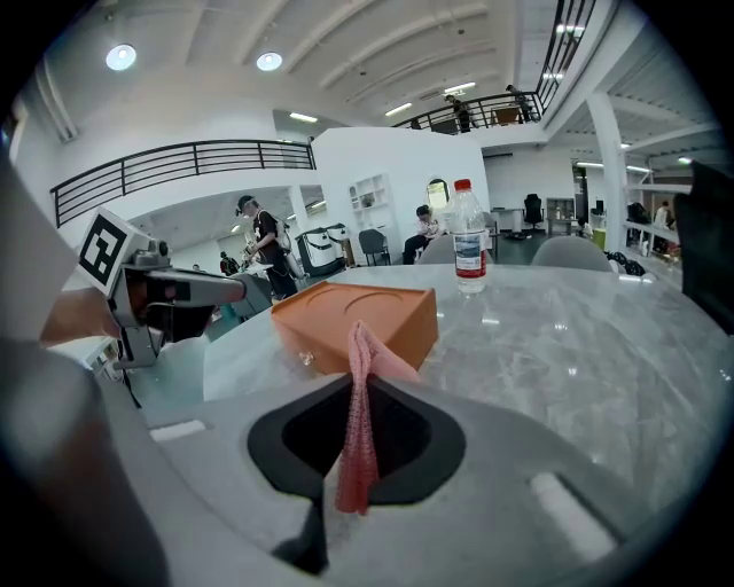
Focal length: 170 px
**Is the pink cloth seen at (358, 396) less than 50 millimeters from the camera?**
no

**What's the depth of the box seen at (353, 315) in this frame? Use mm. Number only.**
226

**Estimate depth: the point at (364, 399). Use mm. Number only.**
91

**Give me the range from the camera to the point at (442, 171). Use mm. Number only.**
2686

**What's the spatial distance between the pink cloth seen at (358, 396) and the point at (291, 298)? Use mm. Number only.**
265

